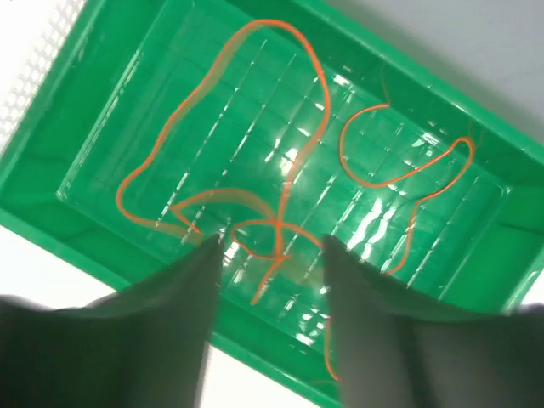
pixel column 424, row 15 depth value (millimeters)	233
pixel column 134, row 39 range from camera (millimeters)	277
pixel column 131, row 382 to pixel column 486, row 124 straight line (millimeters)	265
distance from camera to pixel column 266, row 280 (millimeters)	298
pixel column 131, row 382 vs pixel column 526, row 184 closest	pixel column 131, row 382
